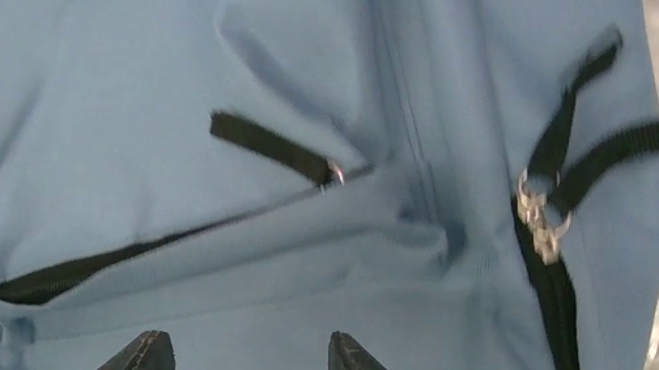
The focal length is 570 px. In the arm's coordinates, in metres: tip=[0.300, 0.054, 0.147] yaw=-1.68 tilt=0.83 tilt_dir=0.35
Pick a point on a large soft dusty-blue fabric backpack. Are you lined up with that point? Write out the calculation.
Large soft dusty-blue fabric backpack: pixel (236, 151)
Where the gripper would land if lowered straight down: (346, 292)
Gap right in the image ≈ -0.035 m
Gap up in the image ≈ 0.053 m
Image right, in the arm's axes = (cos(yaw), sin(yaw)) = (cos(-1.68), sin(-1.68)) = (-0.109, -0.994)
Image up, in the arm's axes = (-sin(yaw), cos(yaw)) = (0.994, -0.109)
Move = gap right × image right + gap up × image up = -0.035 × (-0.109, -0.994) + 0.053 × (0.994, -0.109) = (0.056, 0.029) m
Target = tip + move = (0.300, 0.054) + (0.056, 0.029) = (0.356, 0.083) m
Length of the move = √(0.056² + 0.029²) = 0.063 m
Lined up (within 0.02 m)? 0.063 ≥ 0.02, so no
